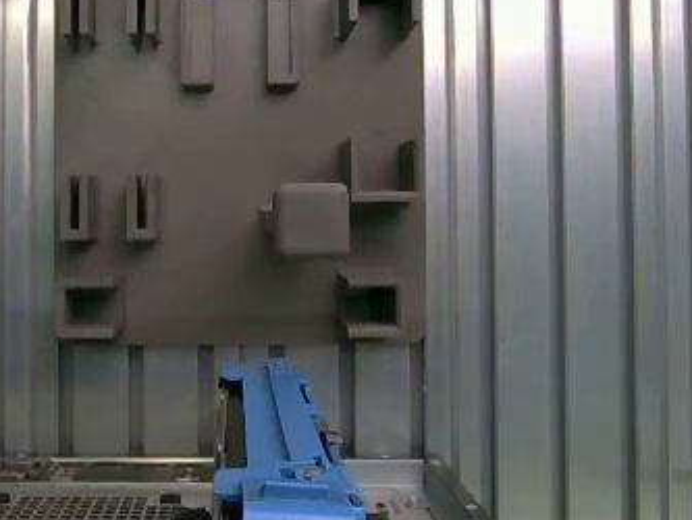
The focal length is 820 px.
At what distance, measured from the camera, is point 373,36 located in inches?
18.02

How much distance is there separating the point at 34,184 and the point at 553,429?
0.33 metres

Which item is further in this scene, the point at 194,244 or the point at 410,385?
the point at 410,385

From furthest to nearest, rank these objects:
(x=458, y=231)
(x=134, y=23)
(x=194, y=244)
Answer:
1. (x=458, y=231)
2. (x=194, y=244)
3. (x=134, y=23)

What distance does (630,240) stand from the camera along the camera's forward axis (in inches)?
19.43

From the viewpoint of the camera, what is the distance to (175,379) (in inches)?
18.07

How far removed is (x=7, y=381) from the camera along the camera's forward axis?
44.8 cm

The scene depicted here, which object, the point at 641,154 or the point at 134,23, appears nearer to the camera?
the point at 134,23

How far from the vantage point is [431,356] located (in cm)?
48.0

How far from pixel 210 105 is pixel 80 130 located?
0.07 metres

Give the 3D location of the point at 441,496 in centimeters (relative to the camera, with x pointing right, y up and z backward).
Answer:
(4.6, -11.8, -43.1)

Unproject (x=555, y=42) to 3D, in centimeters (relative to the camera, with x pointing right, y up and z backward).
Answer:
(11.9, 12.5, -48.3)

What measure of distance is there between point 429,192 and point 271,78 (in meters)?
0.11

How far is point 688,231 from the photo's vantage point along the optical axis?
49.8 cm

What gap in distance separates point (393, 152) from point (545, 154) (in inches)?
3.52

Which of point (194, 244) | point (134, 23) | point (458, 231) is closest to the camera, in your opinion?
point (134, 23)

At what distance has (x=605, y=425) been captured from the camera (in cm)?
49.7

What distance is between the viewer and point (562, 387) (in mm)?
492

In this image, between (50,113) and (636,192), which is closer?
(50,113)

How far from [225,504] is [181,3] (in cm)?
34.7

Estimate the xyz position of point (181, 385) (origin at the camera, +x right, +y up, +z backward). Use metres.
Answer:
(-0.093, -0.070, -0.459)

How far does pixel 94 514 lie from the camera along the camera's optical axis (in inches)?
14.47
